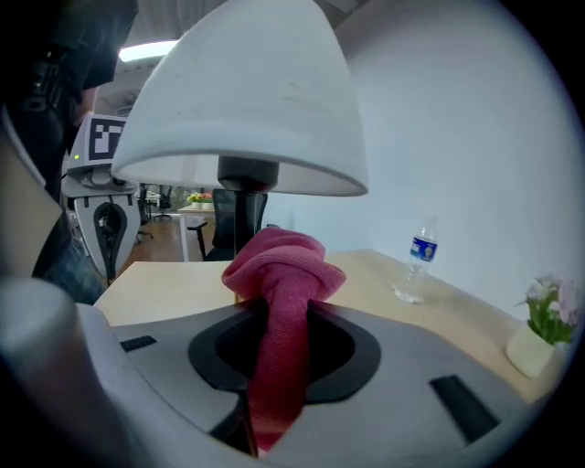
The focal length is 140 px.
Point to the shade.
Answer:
(242, 101)

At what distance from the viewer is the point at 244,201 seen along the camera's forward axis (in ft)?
0.339

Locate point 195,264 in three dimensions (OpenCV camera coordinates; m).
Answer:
(-0.274, 0.100, 0.359)

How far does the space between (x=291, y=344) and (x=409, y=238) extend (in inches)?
28.26

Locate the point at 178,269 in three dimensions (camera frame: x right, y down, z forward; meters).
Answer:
(-0.304, 0.107, 0.319)

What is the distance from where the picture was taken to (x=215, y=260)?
100.6 centimetres

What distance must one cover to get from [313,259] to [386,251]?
0.730 metres

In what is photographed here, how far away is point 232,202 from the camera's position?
4.062 ft

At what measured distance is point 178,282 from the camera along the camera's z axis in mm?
267

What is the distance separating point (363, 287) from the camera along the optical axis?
0.347 metres

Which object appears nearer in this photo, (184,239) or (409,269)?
(409,269)

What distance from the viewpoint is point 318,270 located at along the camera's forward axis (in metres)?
0.099

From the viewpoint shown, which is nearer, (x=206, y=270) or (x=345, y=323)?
(x=345, y=323)

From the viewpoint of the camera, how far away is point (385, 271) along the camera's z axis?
44.3cm

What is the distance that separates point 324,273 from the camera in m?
0.101

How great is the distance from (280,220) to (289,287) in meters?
1.834

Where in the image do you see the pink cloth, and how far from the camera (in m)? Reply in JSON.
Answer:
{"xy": [279, 275], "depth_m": 0.096}

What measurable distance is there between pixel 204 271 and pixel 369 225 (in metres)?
0.812

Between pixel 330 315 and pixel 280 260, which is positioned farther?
pixel 280 260

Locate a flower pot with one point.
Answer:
(539, 334)
